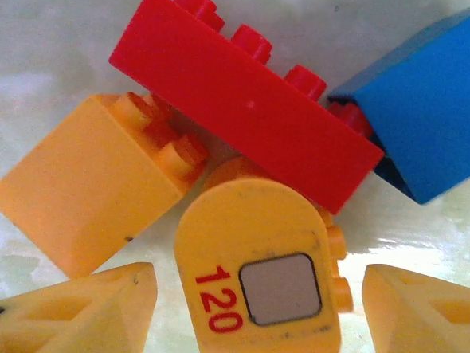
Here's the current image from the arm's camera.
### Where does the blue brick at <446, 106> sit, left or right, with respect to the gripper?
In this image, the blue brick at <446, 106> sits on the gripper's right.

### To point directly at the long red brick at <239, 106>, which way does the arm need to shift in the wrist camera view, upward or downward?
For the jaws to point directly at the long red brick at <239, 106>, the camera frame direction is up.

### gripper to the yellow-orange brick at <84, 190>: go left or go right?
In the photo, the yellow-orange brick at <84, 190> is found to the left of the gripper.

